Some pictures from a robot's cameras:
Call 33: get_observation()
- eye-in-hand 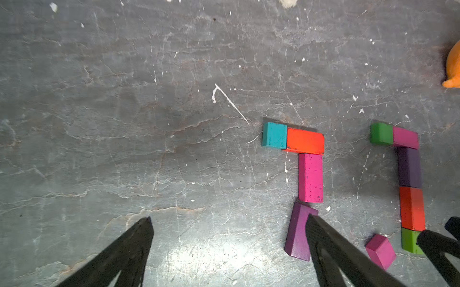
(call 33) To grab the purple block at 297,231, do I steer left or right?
right

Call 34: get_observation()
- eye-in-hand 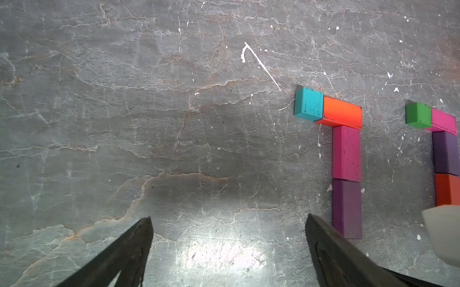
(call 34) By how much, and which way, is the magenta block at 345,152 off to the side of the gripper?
right 0.140 m

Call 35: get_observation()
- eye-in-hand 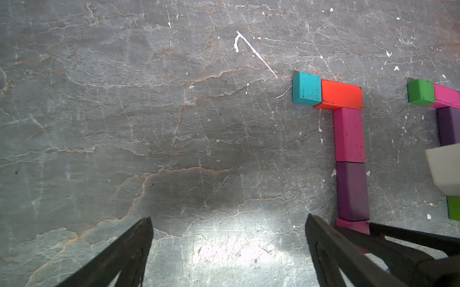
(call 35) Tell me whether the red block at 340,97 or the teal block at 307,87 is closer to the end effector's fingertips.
the teal block

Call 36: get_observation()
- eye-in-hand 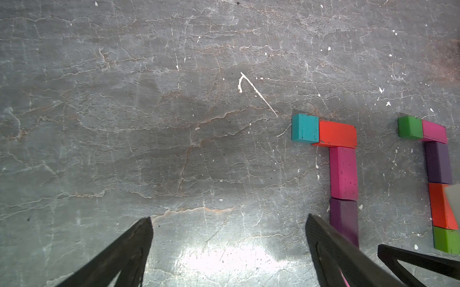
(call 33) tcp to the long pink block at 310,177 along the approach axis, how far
around 0.109 m

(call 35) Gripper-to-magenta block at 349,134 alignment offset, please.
right 0.141 m / up 0.005 m

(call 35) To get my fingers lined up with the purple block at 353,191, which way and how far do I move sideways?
right 0.139 m

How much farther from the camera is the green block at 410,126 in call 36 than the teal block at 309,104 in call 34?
0.059 m

